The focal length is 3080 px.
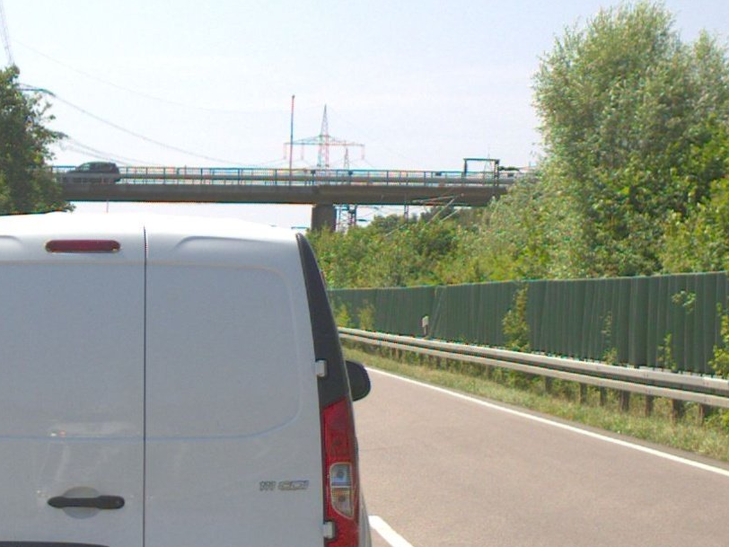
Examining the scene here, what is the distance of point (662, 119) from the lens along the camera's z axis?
195 ft

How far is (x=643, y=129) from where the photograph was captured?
196 feet

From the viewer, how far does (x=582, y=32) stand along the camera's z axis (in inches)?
2427

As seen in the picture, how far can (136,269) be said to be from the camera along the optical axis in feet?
31.1

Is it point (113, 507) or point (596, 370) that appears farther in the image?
point (596, 370)

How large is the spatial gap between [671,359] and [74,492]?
32527 mm

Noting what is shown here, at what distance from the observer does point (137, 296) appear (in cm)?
945

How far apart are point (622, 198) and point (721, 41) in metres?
4.36

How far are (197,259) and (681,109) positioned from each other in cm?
4992

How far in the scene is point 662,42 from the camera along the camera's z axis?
60.7 metres

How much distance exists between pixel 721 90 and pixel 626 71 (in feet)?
6.53

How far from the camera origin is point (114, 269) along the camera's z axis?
9471 millimetres

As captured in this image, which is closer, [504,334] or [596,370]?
[596,370]

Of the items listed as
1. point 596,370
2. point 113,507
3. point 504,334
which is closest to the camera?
point 113,507

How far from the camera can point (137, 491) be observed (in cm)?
939

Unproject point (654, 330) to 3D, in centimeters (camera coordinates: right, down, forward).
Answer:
(402, 79, 4300)

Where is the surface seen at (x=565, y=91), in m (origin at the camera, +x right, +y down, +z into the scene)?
(3.96, -3.59, 61.41)

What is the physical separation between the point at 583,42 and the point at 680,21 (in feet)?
6.59

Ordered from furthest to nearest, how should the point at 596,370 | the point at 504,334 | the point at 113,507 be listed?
the point at 504,334 → the point at 596,370 → the point at 113,507

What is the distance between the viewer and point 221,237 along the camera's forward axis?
31.3 ft

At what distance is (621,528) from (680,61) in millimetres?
40459

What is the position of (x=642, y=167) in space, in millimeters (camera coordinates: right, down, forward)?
(5303, -2001, 59370)
